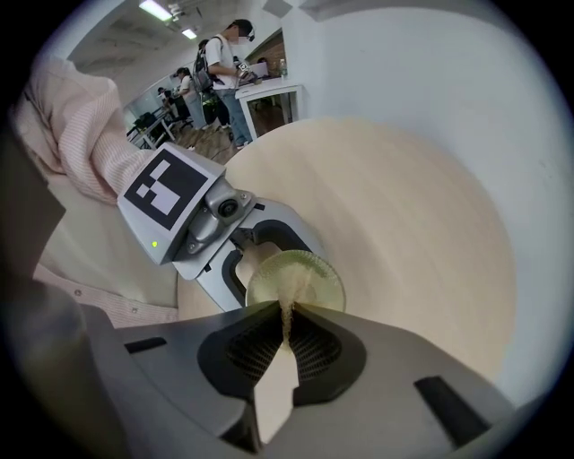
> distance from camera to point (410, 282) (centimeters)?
16.6
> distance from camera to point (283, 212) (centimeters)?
14.7
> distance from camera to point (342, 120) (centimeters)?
39.1
